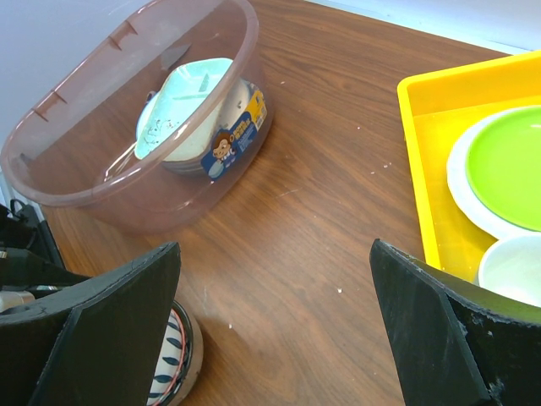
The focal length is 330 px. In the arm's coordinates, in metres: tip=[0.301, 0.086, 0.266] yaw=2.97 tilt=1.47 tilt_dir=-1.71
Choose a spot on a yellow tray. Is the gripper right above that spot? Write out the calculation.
Yellow tray: at (444, 101)
Where the gripper would land: (353, 350)
Offset right in the picture ≈ 0.162 m
Offset up in the picture ≈ 0.294 m
Picture right, in the arm's axes = (cos(yaw), sin(yaw)) = (cos(2.97), sin(2.97)) = (-0.985, 0.171)
Picture up, in the arm's axes = (-sin(yaw), cos(yaw)) = (-0.171, -0.985)
Move = offset right · picture right + offset up · picture up = 0.162 · (-0.985, 0.171) + 0.294 · (-0.171, -0.985) = (-0.210, -0.262) m
Goal = tip + move = (0.301, 0.086) + (-0.210, -0.262) = (0.091, -0.176) m
Length of the move = √((-0.210)² + (-0.262)²) = 0.336 m
Lined up (within 0.02 m)? 0.336 ≥ 0.02, so no
